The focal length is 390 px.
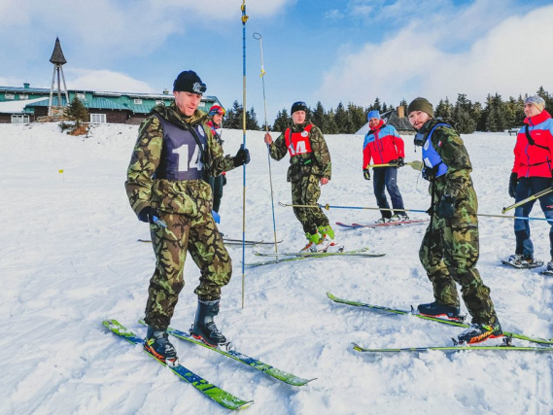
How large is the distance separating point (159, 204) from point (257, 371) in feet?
5.05

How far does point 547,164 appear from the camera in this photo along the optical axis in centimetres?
489

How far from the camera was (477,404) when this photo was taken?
2535 millimetres

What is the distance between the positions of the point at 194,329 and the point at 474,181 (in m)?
12.7

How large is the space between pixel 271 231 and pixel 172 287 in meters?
5.25

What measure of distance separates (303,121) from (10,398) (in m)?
5.10

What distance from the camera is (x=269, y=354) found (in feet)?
10.9

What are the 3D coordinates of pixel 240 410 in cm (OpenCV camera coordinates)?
(-24, 135, 258)

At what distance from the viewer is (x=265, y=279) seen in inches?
210

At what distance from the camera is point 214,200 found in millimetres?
7754

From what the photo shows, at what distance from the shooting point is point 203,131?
352cm

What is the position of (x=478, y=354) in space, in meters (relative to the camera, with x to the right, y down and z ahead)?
(1.61, 1.17, 3.08)

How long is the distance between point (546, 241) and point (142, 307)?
624 cm

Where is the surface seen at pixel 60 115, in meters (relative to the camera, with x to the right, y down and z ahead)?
(-20.20, -8.64, 36.44)

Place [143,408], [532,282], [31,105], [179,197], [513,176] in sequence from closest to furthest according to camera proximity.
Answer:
[143,408] < [179,197] < [532,282] < [513,176] < [31,105]

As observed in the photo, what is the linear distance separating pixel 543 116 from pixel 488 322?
324 centimetres

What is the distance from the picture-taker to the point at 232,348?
11.4 ft

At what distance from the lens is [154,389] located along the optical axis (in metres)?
2.89

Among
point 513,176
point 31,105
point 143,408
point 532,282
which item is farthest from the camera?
point 31,105

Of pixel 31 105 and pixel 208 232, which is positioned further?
pixel 31 105

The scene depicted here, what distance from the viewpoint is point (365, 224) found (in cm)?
828

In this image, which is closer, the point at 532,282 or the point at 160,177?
the point at 160,177

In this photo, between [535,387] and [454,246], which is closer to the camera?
[535,387]
